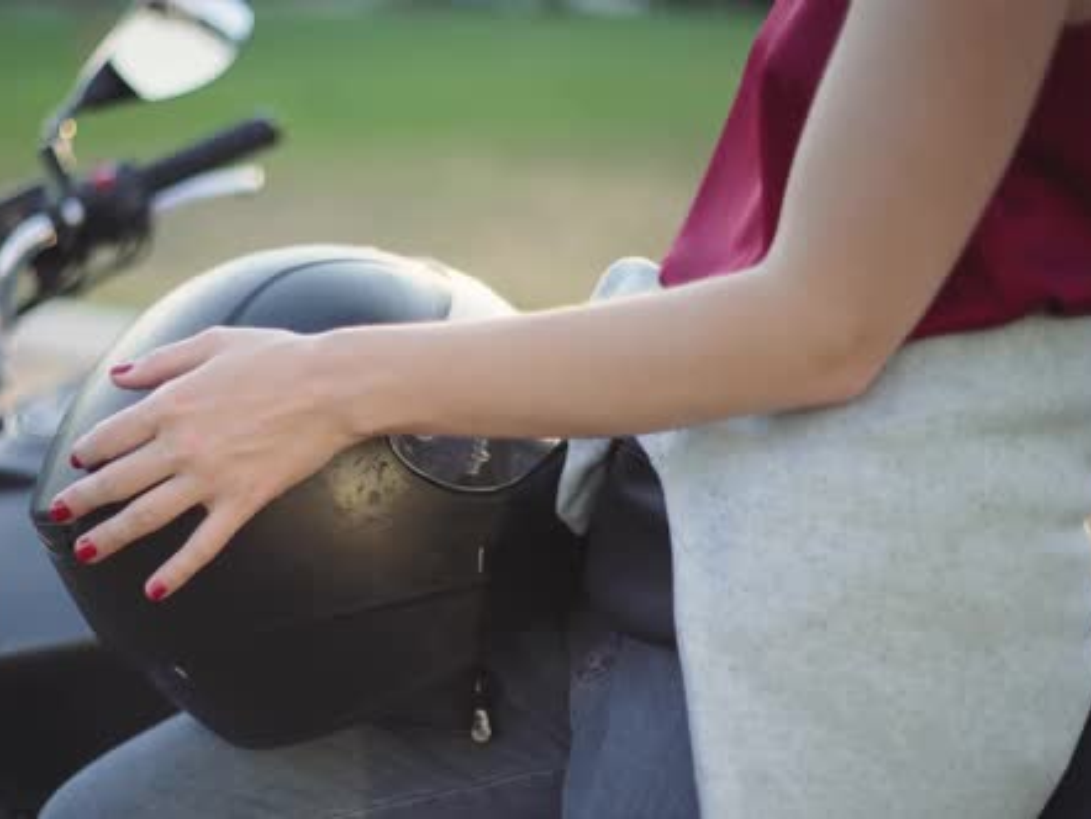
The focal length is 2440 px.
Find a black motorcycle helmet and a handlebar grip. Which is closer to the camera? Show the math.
Black motorcycle helmet: pixel (329, 539), depth ≈ 116.6 cm
Handlebar grip: pixel (208, 154), depth ≈ 164.3 cm
Comparison: 116.6 < 164.3
Answer: black motorcycle helmet
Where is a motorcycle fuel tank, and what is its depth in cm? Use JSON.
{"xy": [8, 632], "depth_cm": 136.1}
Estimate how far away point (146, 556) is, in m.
1.157
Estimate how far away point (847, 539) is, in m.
1.068
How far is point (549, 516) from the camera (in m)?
1.241
